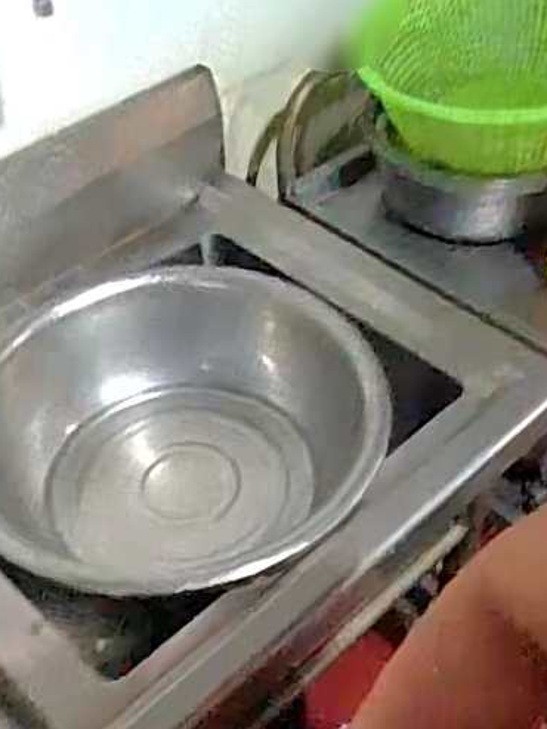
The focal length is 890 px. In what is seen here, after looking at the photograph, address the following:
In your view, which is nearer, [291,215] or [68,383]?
[68,383]

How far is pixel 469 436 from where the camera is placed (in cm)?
92.1

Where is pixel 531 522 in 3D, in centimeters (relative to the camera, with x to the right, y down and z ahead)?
(13.5, 8.3, 45.3)

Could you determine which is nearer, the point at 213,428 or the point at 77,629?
the point at 77,629

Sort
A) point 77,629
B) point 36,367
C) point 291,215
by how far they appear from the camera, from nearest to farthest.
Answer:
point 77,629, point 36,367, point 291,215

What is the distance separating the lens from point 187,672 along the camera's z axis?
75.3 cm

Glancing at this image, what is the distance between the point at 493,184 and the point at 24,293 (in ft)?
1.928

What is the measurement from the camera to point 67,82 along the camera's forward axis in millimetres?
1285

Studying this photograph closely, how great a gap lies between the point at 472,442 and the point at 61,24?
738 mm

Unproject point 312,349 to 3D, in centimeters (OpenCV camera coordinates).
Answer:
(4.9, -1.6, 111.2)

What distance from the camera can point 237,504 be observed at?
102.3 centimetres

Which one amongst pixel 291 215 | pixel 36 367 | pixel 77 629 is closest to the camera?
pixel 77 629

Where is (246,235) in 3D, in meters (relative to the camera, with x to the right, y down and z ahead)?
(-0.036, -0.170, 1.247)

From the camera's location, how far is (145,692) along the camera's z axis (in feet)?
2.439

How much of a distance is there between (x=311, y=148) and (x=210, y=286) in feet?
1.169

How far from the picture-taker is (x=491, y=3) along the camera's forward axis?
1.206 metres

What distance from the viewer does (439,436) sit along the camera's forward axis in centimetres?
92.5

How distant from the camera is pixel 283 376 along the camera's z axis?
1118 millimetres

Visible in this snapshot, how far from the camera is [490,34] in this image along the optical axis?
1.235 metres

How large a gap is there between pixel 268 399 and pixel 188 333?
133 millimetres

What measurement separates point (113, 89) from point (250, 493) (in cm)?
66.3

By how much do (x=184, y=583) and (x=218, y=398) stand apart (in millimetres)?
392
